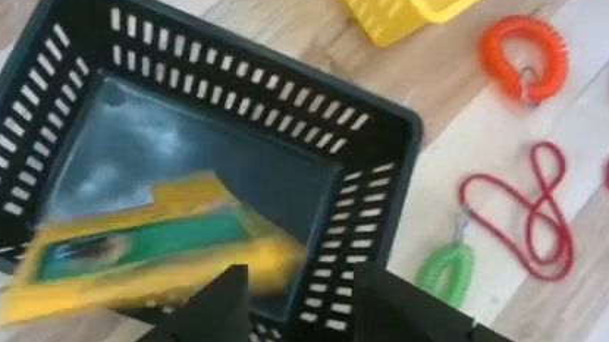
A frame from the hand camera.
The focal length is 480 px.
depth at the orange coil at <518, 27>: 27.6 cm.
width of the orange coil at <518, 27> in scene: 5.4 cm.
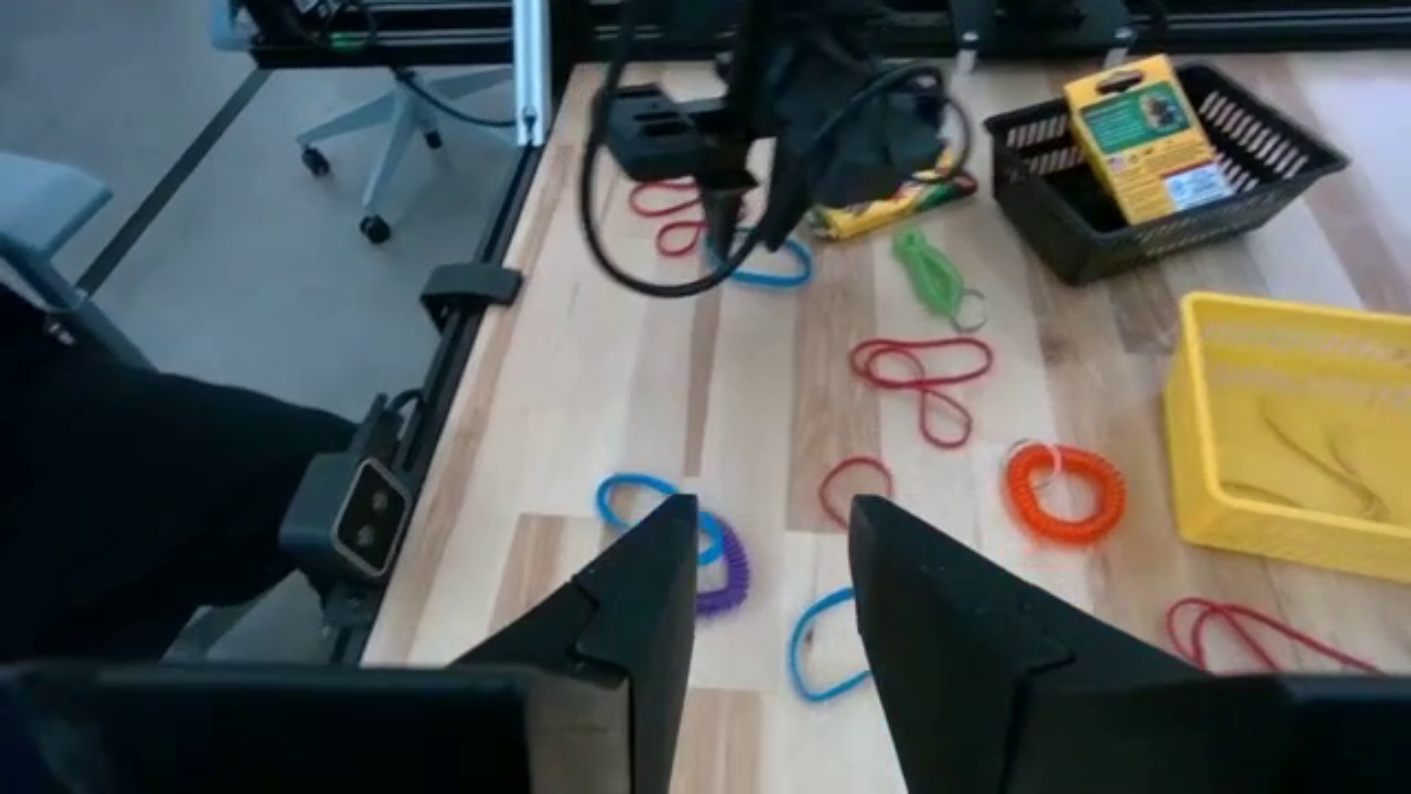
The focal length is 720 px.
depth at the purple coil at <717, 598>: 32.0 cm.
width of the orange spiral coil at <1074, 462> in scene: 5.3 cm.
